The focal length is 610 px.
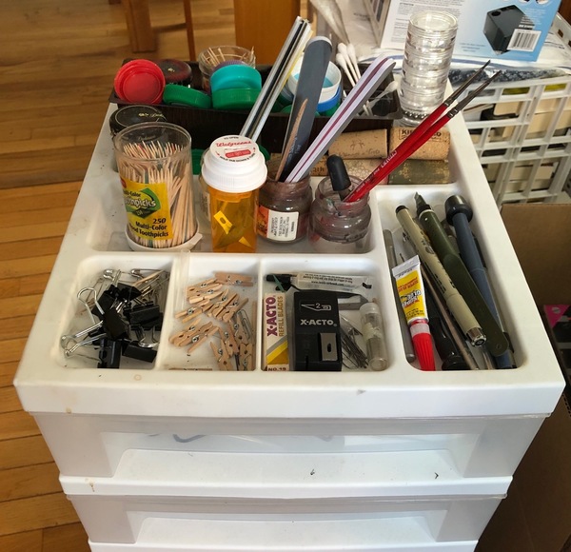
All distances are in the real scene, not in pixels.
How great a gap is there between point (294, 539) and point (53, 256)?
3.25ft

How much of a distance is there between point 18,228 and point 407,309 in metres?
1.23

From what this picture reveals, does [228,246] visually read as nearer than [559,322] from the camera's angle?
Yes

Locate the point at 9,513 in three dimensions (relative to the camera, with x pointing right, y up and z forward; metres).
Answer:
(-0.47, -0.40, 1.04)

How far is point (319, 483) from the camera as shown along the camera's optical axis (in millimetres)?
638

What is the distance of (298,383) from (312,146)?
0.24m

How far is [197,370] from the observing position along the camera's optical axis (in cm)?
56

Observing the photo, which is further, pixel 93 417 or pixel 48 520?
pixel 48 520

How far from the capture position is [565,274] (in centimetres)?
113

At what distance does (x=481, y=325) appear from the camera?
0.59 meters

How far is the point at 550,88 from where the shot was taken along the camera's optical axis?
1.05 meters

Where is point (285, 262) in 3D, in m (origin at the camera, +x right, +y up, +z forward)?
(0.00, 0.01, 0.66)

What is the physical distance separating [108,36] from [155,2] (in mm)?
331

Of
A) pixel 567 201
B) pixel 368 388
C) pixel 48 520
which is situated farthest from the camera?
pixel 567 201

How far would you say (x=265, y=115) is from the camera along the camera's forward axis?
0.66m

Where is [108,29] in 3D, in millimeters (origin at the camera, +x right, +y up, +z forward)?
(-695, 963, 2398)

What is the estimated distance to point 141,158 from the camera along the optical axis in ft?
2.03

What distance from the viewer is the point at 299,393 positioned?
537 millimetres

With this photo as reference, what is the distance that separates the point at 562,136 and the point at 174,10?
189 centimetres

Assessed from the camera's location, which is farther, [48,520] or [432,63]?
[48,520]

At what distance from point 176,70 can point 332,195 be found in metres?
0.30

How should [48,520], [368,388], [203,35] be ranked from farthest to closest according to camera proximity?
[203,35]
[48,520]
[368,388]

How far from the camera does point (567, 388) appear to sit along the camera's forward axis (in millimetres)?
916
